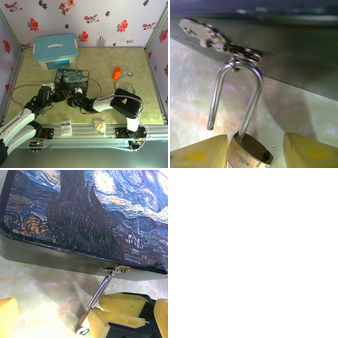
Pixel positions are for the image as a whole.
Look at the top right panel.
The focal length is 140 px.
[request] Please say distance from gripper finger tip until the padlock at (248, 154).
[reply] ~1.0cm
